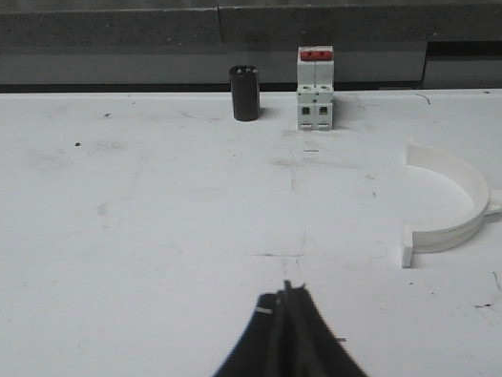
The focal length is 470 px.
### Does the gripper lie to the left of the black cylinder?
no

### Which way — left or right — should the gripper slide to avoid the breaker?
left

